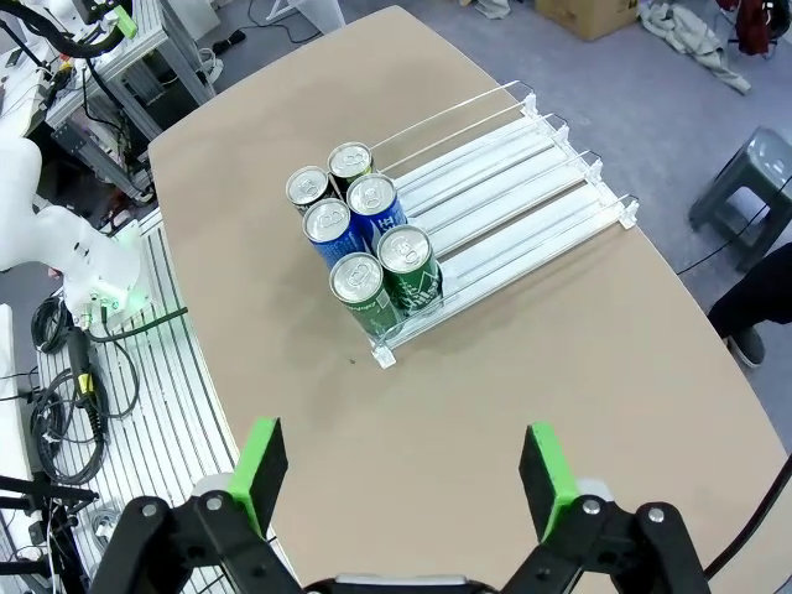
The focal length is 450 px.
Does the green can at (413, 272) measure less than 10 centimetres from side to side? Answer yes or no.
Yes

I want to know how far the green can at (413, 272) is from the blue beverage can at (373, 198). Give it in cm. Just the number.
9.4

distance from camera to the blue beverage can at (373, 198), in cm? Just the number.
44.6

